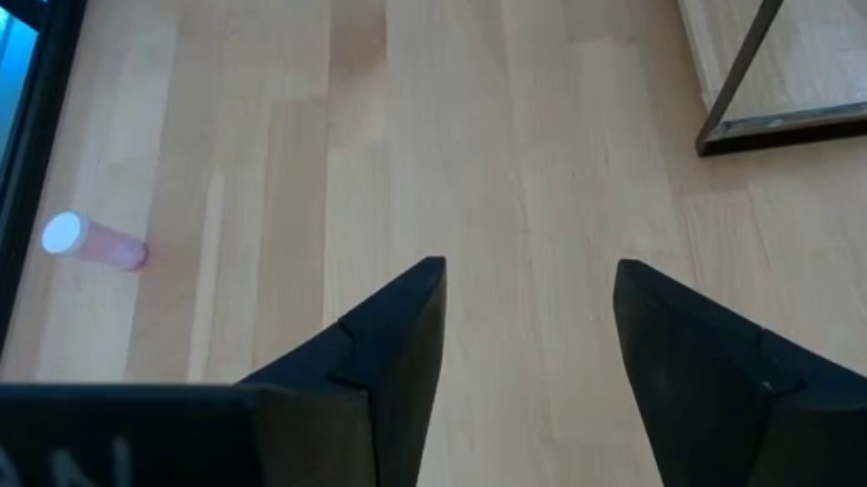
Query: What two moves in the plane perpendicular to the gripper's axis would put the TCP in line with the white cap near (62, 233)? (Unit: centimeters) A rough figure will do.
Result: left 28 centimeters and down 8 centimeters
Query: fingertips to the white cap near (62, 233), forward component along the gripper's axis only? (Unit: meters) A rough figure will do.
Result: 0.21 meters
